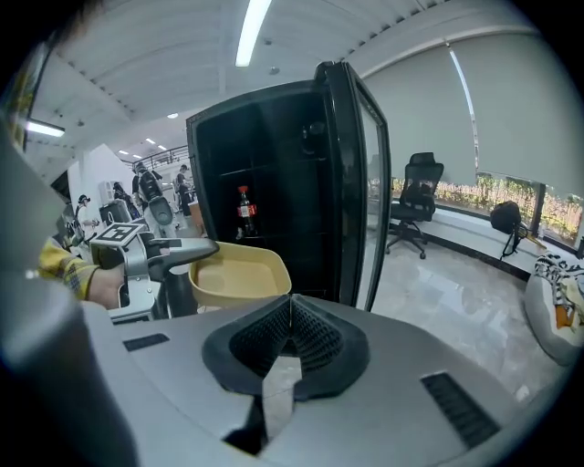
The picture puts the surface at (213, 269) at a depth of 20.8 cm.
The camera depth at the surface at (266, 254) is 28.7 cm.
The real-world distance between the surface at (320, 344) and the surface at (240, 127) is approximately 39.3 cm.
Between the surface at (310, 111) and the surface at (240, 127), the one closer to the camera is the surface at (310, 111).
